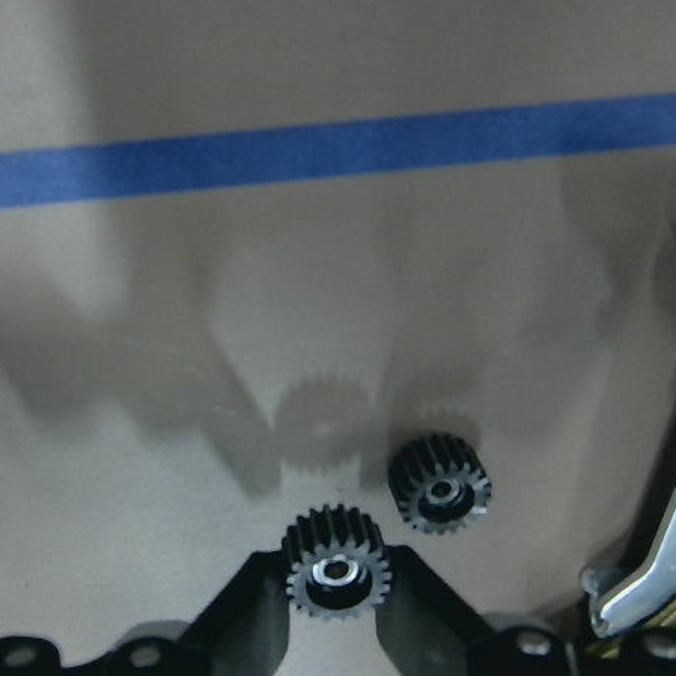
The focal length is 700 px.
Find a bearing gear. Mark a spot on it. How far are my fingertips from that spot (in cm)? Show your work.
Where the fingertips would meet: pixel (329, 581), depth ≈ 16.0 cm
Bearing gear: pixel (339, 575), depth ≈ 14.3 cm
Ahead = object depth - fingertip depth = 14.3 - 16.0 = -1.7 cm
Right of the fingertips ≈ 0.1 cm
Down from the fingertips ≈ -0.7 cm
Total distance = sqrt(ahead^2 + right^2 + down^2) = sqrt((-1.7)^2 + 0.1^2 + (-0.7)^2) = 1.8 cm
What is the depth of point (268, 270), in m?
0.136
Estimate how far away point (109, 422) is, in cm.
14.9
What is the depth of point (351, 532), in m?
0.140
